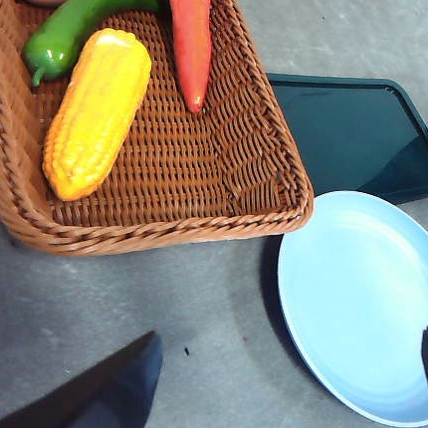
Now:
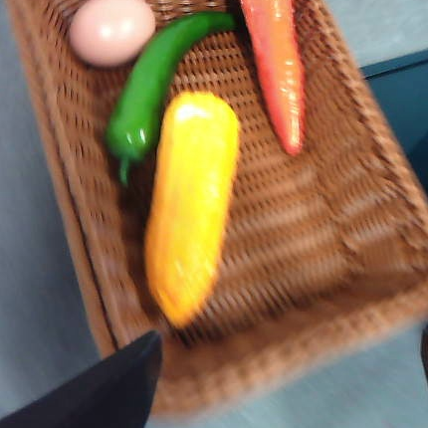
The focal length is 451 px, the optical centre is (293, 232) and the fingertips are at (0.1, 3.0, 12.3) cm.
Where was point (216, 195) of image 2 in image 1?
[125, 103]
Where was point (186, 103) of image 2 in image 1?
[108, 34]
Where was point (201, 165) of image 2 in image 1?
[115, 80]
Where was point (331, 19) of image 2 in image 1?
[242, 16]
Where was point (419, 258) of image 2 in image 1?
[290, 196]
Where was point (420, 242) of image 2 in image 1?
[292, 183]
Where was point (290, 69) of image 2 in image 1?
[201, 42]
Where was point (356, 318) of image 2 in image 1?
[233, 221]
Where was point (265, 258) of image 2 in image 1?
[157, 184]
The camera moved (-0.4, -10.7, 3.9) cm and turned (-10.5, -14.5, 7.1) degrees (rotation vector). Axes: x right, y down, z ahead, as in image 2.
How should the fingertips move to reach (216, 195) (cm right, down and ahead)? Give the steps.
In image 1: (125, 103)
Lens distortion: small
With the camera's turn undone = (125, 103) rotated by (10.5, 14.5, -7.1) degrees = (220, 35)
Disparity in y = 35 - 195 = -160 px
Pixels from centre = 35 - 232 = -197 px
Depth = (focal length * move down - pixels from centre * move ahead) / disparity = (451 * (-10.7) - (-197) * 3.9) / (-160) = (-4825.7 - (-768.3)) / (-160) = -4057.4 / (-160) = 25.4 cm
Right of the camera = (x - centre x) * depth / focal length = (216 - 293) * 25.4 / 451 = -4.3 cm
Down from the camera = (y - centre y) * depth / focal length = (195 - 232) * 25.4 / 451 = -2.1 cm
From the fingertips = (right, down, depth) - fingertips = (-4.3, -2.1, 25.4) - (0.1, 3.0, 12.3) = (-4.4, -5.1, 13.1) cm
Is that point where the fingertips would close? no
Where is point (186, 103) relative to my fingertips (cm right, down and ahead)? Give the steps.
In image 1: (108, 34)
Lens distortion: small
With the camera's turn undone = (108, 34) rotated by (10.5, 14.5, -7.1) degrees = (192, -35)
Disparity in y = -35 - 103 = -138 px
Pixels from centre = -35 - 232 = -267 px
Depth = (focal length * move down - pixels from centre * move ahead) / disparity = (451 * (-10.7) - (-267) * 3.9) / (-138) = (-4825.7 - (-1041.3)) / (-138) = -3784.4 / (-138) = 27.4 cm
Right of the camera = (x - centre x) * depth / focal length = (186 - 293) * 27.4 / 451 = -6.5 cm
Down from the camera = (y - centre y) * depth / focal length = (103 - 232) * 27.4 / 451 = -7.8 cm
From the fingertips = (right, down, depth) - fingertips = (-6.5, -7.8, 27.4) - (0.1, 3.0, 12.3) = (-6.6, -10.8, 15.1) cm
Is that point where the fingertips would close? no
